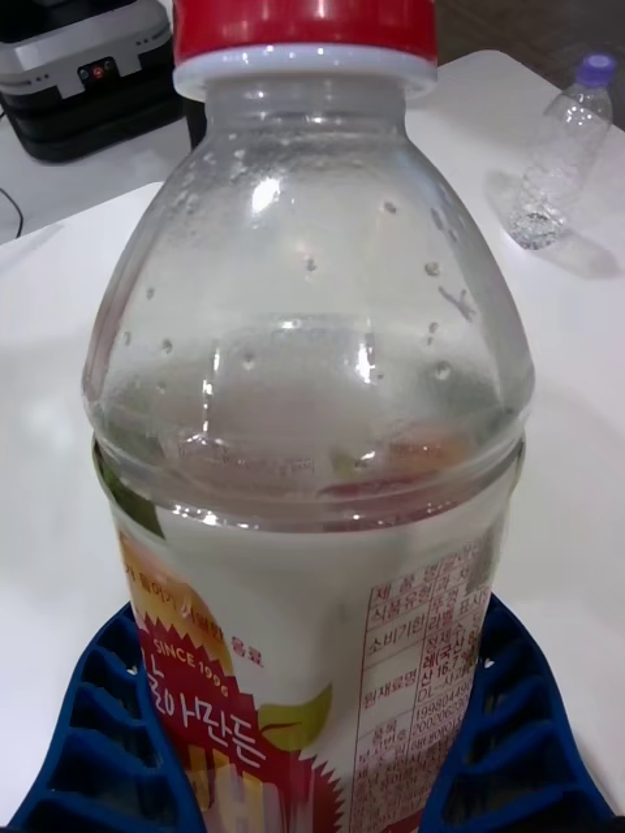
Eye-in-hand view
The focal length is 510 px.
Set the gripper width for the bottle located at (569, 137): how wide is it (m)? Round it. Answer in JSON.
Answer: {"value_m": 0.06}
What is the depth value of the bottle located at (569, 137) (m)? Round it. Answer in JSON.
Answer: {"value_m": 0.52}
